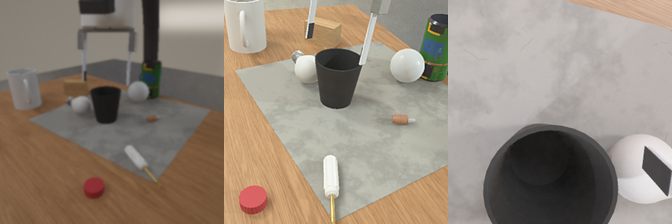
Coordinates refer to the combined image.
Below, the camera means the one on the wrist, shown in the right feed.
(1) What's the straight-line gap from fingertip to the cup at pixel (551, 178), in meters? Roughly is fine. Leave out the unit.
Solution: 0.12
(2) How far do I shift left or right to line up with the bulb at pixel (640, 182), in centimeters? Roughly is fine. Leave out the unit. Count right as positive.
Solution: +8
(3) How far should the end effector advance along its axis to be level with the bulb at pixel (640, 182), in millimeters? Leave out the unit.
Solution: 53
